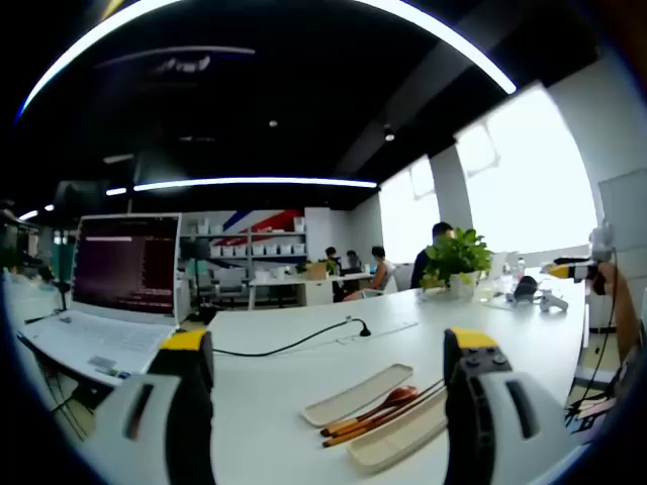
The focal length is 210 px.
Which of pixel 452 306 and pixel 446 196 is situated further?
pixel 446 196

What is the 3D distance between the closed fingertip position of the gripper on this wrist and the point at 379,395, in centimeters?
28.8

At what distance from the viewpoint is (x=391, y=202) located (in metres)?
4.166

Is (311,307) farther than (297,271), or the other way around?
(297,271)

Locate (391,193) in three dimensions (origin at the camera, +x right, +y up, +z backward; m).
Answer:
(1.275, 0.957, -4.146)

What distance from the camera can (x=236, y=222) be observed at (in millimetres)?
5012

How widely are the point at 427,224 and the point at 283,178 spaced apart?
8.633 feet

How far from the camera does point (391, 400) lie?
0.263m

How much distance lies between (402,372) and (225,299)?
12.831 ft

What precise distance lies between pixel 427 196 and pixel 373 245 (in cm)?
186.8

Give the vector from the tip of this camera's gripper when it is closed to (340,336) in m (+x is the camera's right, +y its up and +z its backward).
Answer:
(0.036, -0.263, -0.509)

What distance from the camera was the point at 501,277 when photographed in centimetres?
118.9

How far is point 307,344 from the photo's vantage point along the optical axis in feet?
1.919

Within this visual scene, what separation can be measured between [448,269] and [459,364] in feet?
3.485

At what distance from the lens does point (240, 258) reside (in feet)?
15.568

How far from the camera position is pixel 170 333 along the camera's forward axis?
269mm

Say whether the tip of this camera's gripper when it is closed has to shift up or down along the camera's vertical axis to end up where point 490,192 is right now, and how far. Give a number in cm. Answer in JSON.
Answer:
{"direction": "up", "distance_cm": 65.7}

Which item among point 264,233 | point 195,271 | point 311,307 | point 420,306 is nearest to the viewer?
point 420,306

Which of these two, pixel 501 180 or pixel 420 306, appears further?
pixel 501 180

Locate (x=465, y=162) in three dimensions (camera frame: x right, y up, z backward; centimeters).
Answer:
(193.0, 110.6, -240.2)

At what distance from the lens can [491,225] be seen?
2085 mm

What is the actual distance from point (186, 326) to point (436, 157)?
480.4 centimetres

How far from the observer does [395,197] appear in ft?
13.191

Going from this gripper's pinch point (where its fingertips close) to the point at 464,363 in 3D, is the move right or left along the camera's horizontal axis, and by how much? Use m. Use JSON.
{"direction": "right", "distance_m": 0.059}

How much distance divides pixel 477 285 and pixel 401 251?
10.183 feet

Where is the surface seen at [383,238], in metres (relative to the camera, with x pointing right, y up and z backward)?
(1.152, 0.023, -4.415)

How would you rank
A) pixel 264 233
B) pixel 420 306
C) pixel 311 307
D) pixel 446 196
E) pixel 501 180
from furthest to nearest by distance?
pixel 264 233 → pixel 446 196 → pixel 501 180 → pixel 311 307 → pixel 420 306
